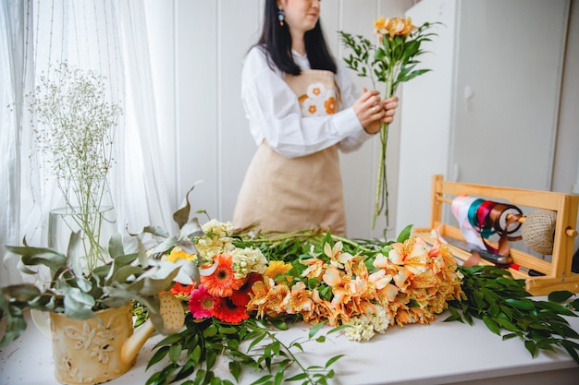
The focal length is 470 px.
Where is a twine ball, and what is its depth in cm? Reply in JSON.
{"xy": [539, 231], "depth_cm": 116.0}
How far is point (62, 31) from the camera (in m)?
1.17
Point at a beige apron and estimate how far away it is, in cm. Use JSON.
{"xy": [299, 176], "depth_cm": 167.0}
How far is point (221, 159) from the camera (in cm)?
209.7
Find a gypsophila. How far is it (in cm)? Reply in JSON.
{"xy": [77, 146], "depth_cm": 93.5}
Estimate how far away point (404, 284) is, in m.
0.95
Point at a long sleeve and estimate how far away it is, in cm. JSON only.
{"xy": [288, 115], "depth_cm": 158.5}
